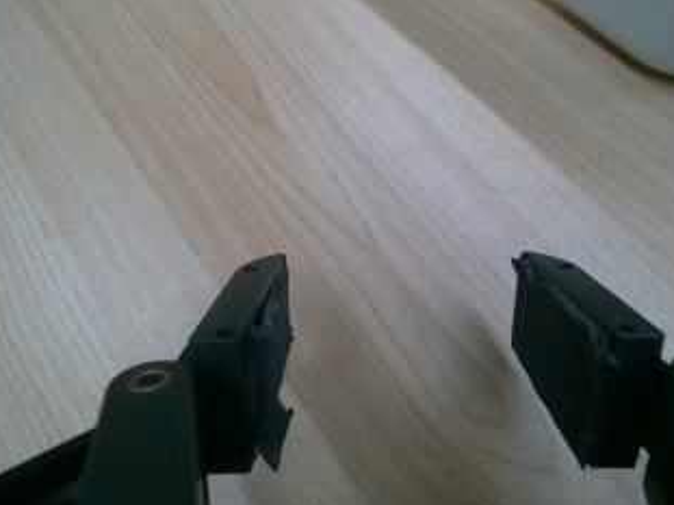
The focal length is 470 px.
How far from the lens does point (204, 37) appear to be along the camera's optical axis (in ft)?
0.521

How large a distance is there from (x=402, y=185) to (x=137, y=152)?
0.079 m

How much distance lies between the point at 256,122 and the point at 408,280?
6.7cm

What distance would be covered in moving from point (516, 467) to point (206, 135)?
0.398ft

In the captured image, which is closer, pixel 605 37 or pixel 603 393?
pixel 603 393

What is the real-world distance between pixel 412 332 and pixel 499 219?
0.039m

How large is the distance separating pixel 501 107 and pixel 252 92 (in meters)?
0.076

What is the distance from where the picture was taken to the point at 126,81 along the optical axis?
15.4 centimetres

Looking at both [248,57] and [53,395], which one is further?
[248,57]

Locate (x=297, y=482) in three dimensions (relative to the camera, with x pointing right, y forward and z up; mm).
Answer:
(-8, 105, -51)

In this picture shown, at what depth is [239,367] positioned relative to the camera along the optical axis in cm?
6.8

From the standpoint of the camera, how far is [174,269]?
0.418 ft

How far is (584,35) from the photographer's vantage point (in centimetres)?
14.6

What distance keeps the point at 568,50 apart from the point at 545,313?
0.347 ft

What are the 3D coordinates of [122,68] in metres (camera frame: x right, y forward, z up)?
(-0.069, 0.157, 0.060)

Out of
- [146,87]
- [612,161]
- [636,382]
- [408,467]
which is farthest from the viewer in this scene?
[146,87]

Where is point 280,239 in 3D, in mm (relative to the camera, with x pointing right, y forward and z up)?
(-15, 128, 3)

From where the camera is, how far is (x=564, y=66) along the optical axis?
0.142m

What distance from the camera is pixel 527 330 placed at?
0.283 ft

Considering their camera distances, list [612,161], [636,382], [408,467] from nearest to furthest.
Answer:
[636,382] → [408,467] → [612,161]

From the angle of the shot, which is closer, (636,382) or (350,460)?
(636,382)

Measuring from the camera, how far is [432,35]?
151mm

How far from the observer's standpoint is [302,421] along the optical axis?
4.32 inches
